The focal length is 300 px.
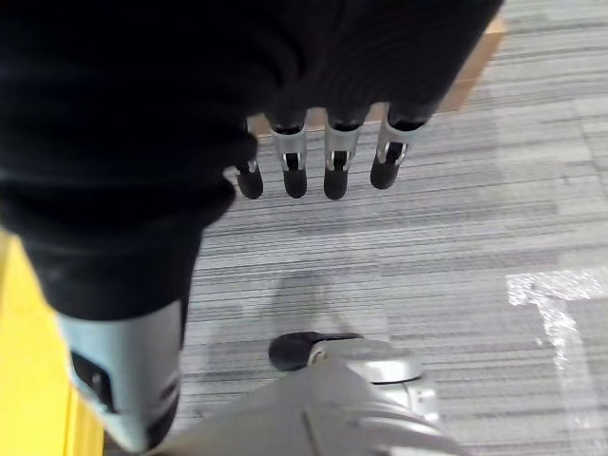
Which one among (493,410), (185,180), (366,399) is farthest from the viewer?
(493,410)

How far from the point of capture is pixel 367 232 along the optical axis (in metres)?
0.600

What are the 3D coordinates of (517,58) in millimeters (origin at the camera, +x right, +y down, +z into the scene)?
(503, -407, 660)

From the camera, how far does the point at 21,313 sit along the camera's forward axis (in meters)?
0.423

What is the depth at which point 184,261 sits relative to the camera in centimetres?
5.7

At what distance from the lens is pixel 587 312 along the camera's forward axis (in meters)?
0.525

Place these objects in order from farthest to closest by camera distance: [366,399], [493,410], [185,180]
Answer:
[493,410]
[366,399]
[185,180]

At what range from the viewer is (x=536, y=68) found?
0.648 m

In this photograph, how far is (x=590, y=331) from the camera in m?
0.518

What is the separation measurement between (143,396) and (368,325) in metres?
0.542

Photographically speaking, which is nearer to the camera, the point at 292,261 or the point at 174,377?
the point at 174,377

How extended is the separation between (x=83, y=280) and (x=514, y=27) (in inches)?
38.35

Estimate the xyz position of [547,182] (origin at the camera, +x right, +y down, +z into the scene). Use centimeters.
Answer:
(50.2, -11.6, 58.4)

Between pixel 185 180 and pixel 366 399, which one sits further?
pixel 366 399

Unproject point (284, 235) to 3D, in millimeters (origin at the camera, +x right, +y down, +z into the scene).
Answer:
(-11, -15, 618)

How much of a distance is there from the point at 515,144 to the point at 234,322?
2.198ft

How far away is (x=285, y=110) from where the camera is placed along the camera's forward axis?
10.1 cm

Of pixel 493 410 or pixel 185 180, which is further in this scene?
pixel 493 410

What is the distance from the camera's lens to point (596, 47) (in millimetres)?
646

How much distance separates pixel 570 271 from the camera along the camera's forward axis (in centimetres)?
54.2

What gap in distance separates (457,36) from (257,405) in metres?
0.167

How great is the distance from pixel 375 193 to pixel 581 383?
0.481 meters

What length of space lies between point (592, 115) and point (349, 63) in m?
0.840
